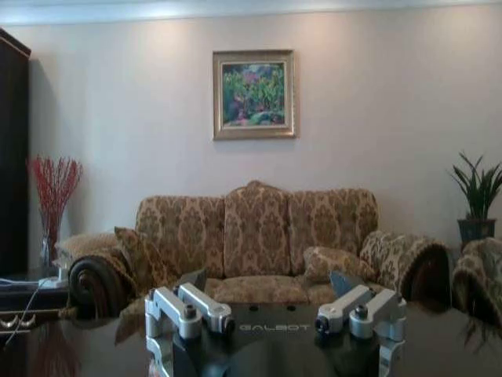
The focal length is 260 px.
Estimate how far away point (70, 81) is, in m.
2.502
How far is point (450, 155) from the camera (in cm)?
245.4
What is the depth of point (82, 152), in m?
2.469
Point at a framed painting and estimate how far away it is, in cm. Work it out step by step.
Location: (253, 84)
Edges: (213, 95), (294, 93)
Size in pixels = √((294 - 213)² + (95 - 93)²) = 81 px
Actual size ≈ 79.5 cm
Distance from the camera = focal length · actual size / size in pixels = 260 · 79.5 / 81 = 255.2 cm
